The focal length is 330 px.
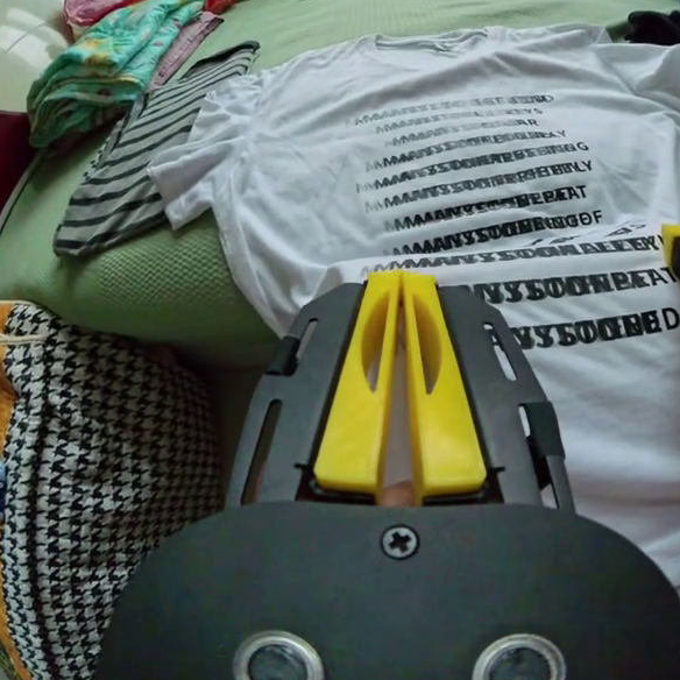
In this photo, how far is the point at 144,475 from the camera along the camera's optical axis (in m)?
0.53

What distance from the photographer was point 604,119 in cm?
22.9

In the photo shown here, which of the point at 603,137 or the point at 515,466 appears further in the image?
the point at 603,137

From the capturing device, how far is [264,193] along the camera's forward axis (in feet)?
1.09

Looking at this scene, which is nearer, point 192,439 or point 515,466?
point 515,466

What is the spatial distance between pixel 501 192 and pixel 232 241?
0.27 meters

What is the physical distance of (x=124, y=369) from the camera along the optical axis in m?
0.52

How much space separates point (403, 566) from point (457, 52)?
0.56m

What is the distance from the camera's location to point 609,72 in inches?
9.47

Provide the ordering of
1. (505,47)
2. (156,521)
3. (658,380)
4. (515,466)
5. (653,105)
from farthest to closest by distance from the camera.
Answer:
(156,521) > (505,47) > (653,105) > (658,380) > (515,466)

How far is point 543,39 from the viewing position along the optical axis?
287 millimetres

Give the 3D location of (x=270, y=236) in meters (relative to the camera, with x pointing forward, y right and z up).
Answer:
(0.315, -0.072, 0.100)

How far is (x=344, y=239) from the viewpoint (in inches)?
11.70

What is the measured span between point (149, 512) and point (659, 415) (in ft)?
2.37

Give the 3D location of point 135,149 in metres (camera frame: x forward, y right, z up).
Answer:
(0.415, -0.342, 0.281)

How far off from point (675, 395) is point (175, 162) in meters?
0.52

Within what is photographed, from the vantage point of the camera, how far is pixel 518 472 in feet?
0.20

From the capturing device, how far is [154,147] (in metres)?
0.41

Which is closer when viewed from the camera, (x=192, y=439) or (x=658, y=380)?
(x=658, y=380)

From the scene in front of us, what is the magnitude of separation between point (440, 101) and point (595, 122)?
188 mm

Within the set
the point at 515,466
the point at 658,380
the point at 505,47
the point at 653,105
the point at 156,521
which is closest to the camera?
the point at 515,466

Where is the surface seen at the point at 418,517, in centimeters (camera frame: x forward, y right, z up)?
(5.4, 1.3, -3.3)

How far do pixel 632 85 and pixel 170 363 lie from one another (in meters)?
0.92
